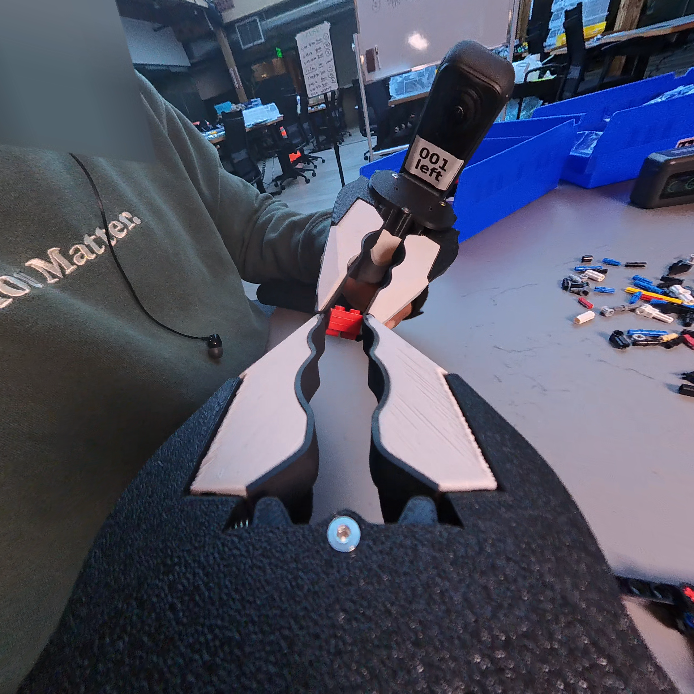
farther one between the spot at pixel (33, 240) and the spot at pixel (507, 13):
the spot at pixel (507, 13)
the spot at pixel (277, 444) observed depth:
0.072 m
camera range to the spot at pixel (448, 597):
0.044 m
